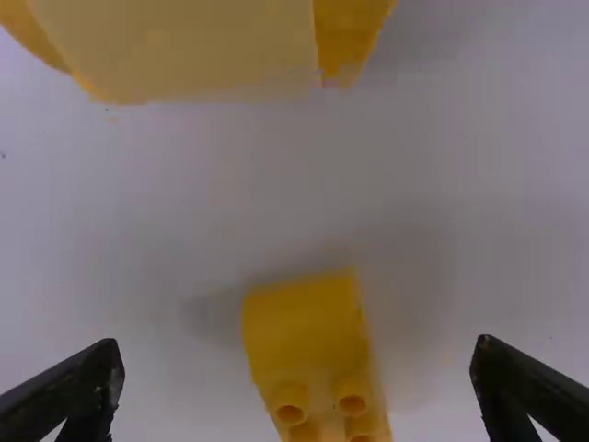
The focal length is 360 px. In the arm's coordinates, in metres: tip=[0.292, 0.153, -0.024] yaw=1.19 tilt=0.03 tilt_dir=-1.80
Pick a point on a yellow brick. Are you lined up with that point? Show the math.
Yellow brick: at (308, 336)
Spot straight below the gripper: (298, 357)
Error right in the picture: about 0.003 m
Error up in the picture: about 0.011 m
Picture right, in the arm's axes = (cos(yaw), sin(yaw)) = (cos(1.19), sin(1.19)) = (0.372, 0.928)
Picture up, in the arm's axes = (-sin(yaw), cos(yaw)) = (-0.928, 0.372)
Move = error right * picture right + error up * picture up = 0.003 * (0.372, 0.928) + 0.011 * (-0.928, 0.372) = (-0.009, 0.007) m
New position = tip + move = (0.292, 0.153) + (-0.009, 0.007) = (0.283, 0.160) m
Length of the move = sqrt((-0.009)^2 + 0.007^2) = 0.011 m
Lined up (within 0.02 m)? 0.011 < 0.02, so yes
